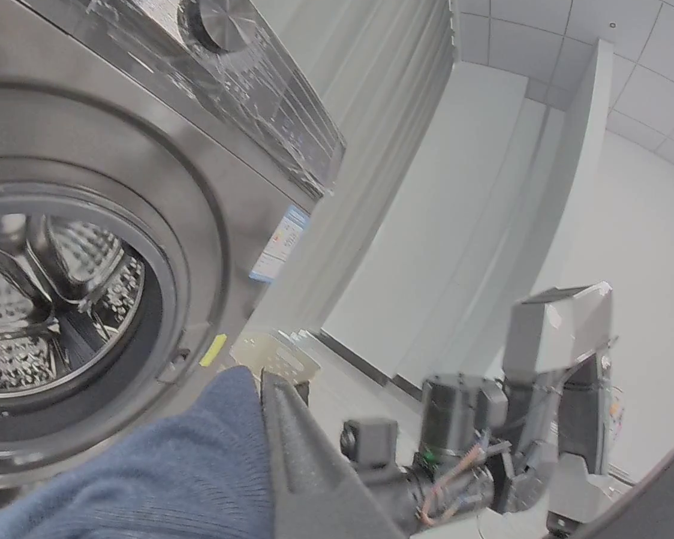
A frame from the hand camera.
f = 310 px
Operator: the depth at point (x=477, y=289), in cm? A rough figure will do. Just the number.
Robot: 250
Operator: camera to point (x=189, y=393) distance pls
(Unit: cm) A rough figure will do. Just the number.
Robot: 43
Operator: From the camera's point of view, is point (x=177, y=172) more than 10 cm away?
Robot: Yes.
